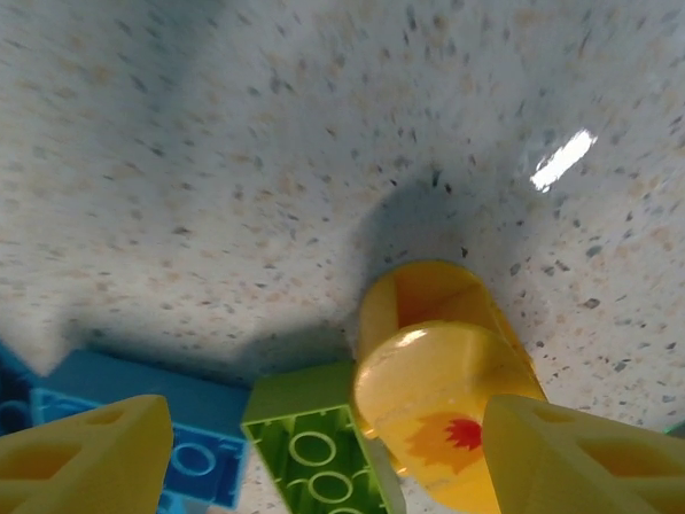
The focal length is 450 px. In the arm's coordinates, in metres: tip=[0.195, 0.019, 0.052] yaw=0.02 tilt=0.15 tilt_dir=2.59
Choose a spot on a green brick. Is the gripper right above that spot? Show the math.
Green brick: at (318, 453)
Where the gripper would land: (343, 314)
Offset right in the picture ≈ -0.006 m
Offset up in the picture ≈ -0.036 m
Picture right, in the arm's axes = (cos(yaw), sin(yaw)) = (cos(0.02), sin(0.02)) = (1.000, 0.020)
Picture up, in the arm's axes = (-sin(yaw), cos(yaw)) = (-0.020, 1.000)
Move = offset right × picture right + offset up × picture up = -0.006 × (1.000, 0.020) + (-0.036) × (-0.020, 1.000) = (-0.005, -0.036) m
Target = tip + move = (0.195, 0.019) + (-0.005, -0.036) = (0.190, -0.017) m
Distance to move = √((-0.005)² + (-0.036)²) = 0.036 m
Lined up (within 0.02 m)? 0.036 ≥ 0.02, so no
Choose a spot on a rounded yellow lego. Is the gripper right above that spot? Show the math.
Rounded yellow lego: at (444, 383)
Where the gripper would land: (343, 314)
Offset right in the picture ≈ 0.025 m
Offset up in the picture ≈ 0.001 m
Picture right, in the arm's axes = (cos(yaw), sin(yaw)) = (cos(0.02), sin(0.02)) = (1.000, 0.020)
Picture up, in the arm's axes = (-sin(yaw), cos(yaw)) = (-0.020, 1.000)
Move = offset right × picture right + offset up × picture up = 0.025 × (1.000, 0.020) + 0.001 × (-0.020, 1.000) = (0.025, 0.002) m
Target = tip + move = (0.195, 0.019) + (0.025, 0.002) = (0.220, 0.021) m
Distance to move = √(0.025² + 0.002²) = 0.025 m
Lined up (within 0.02 m)? 0.025 ≥ 0.02, so no
